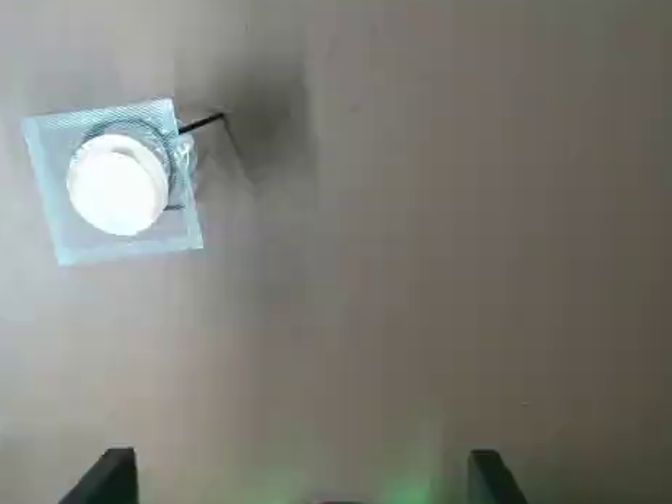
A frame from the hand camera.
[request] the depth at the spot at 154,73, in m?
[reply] Looks like 0.565 m.
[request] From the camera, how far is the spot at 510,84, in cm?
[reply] The camera is 56.8 cm from the spot at 510,84.
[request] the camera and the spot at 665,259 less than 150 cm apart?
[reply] Yes
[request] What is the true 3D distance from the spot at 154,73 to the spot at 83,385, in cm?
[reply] 37.6 cm
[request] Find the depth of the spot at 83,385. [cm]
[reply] Its depth is about 67.1 cm.
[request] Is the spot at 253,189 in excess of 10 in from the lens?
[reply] Yes
